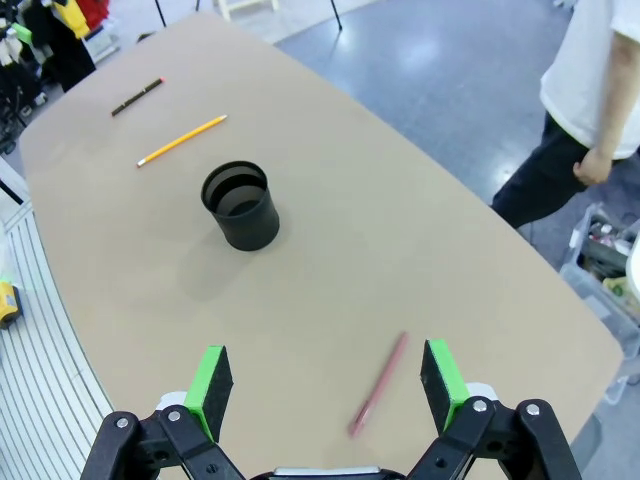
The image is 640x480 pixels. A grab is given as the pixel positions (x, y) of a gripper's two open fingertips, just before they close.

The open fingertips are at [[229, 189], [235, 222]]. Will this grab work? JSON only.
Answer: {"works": false, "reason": "finger_hits_object"}

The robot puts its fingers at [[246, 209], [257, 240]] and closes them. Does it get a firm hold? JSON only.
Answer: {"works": true}

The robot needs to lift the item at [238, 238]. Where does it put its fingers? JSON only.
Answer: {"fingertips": [[221, 236], [277, 202]]}

